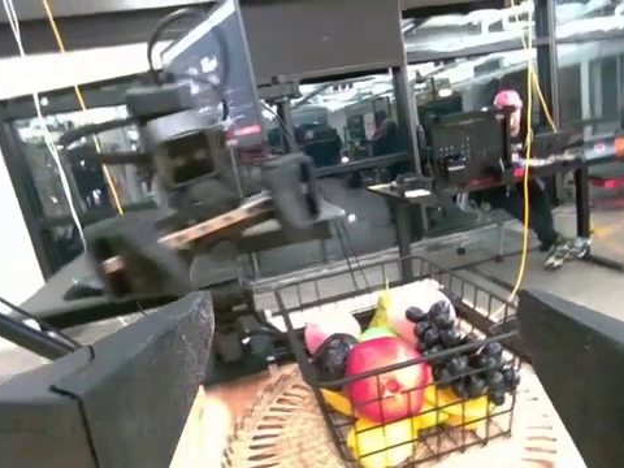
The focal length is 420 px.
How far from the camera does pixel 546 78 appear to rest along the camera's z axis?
12.478 ft

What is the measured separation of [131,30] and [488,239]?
3.13 metres

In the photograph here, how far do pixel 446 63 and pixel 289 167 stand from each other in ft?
12.23

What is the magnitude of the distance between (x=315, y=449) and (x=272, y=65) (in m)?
3.31

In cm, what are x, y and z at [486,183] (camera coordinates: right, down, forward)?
(97.0, -27.7, 228.8)

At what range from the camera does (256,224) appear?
363 mm

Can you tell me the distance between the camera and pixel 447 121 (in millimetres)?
2187

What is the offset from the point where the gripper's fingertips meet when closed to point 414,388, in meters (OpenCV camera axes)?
(0.072, 0.113, 0.247)

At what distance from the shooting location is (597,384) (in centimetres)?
7.7

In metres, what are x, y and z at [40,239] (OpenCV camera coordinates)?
(-2.105, 0.046, 3.357)

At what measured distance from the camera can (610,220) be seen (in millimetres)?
3469

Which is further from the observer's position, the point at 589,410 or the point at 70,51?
the point at 70,51

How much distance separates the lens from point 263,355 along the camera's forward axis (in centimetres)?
62.2

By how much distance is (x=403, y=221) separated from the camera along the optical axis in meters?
2.64

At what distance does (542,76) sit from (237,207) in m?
4.34

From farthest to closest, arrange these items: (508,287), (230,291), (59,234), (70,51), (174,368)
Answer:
(59,234) → (70,51) → (508,287) → (230,291) → (174,368)

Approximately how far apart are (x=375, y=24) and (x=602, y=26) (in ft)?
7.67

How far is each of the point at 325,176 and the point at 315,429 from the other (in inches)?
129.56

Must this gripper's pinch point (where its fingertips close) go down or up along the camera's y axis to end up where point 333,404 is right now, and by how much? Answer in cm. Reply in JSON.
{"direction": "down", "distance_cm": 16.8}

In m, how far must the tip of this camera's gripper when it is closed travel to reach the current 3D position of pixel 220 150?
0.28

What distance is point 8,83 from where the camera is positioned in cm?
302.1

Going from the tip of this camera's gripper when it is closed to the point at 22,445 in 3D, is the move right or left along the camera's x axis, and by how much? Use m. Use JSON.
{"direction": "left", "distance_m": 0.049}

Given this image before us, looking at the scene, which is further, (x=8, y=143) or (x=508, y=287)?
(x=8, y=143)

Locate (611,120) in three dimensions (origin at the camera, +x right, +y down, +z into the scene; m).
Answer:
(3.061, -1.162, 4.126)

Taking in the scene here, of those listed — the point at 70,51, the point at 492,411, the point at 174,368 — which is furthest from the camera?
the point at 70,51

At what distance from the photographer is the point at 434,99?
364.8 cm

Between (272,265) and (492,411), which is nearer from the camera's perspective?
(492,411)
